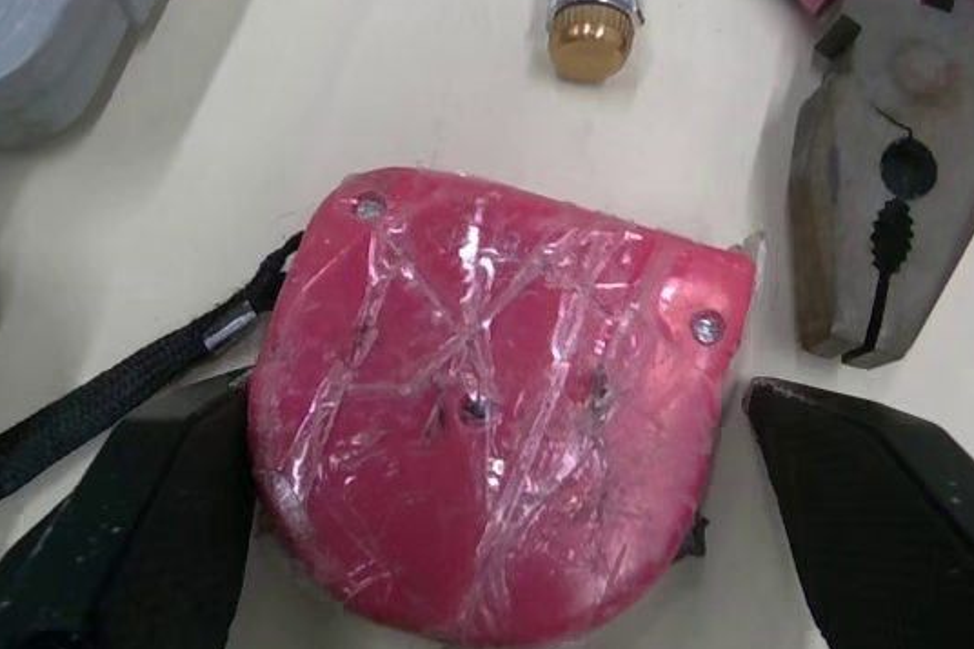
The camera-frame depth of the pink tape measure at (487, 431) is 3.2 in.
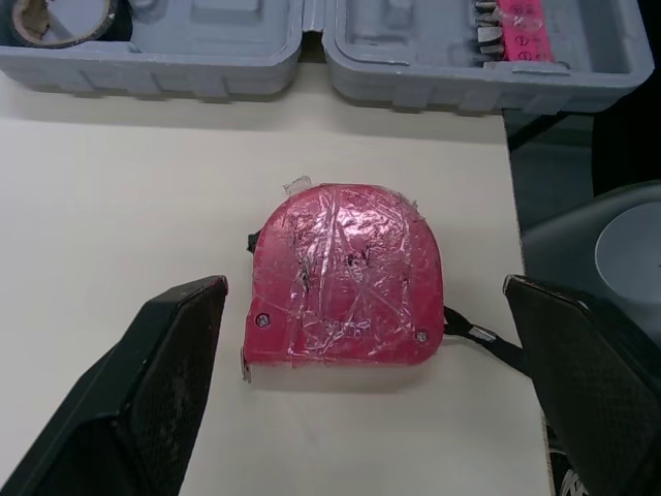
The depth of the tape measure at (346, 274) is 4.8 in.
